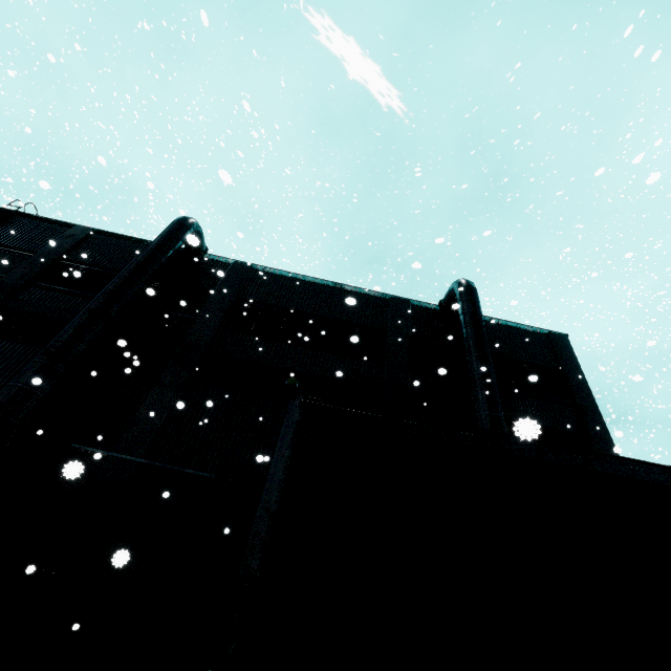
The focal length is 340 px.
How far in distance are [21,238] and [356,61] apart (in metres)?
21.6

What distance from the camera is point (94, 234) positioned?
1661cm

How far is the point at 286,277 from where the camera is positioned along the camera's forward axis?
16672mm

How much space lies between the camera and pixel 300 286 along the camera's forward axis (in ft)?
53.6

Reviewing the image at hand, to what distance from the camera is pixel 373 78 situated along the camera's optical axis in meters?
0.27

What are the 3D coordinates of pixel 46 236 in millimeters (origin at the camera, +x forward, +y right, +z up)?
(15977, -13755, 4718)

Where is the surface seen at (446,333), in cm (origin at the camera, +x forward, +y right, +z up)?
(1570, 517, 7)

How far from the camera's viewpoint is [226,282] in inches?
608

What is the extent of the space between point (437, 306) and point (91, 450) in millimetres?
14747

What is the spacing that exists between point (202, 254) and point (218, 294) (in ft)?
10.1

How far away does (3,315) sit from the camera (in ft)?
41.5

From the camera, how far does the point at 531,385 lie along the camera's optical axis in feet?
47.7

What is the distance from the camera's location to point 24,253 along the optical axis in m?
15.0

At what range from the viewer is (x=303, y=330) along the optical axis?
14633mm

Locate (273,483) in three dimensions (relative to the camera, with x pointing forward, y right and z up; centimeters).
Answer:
(307, -57, -136)
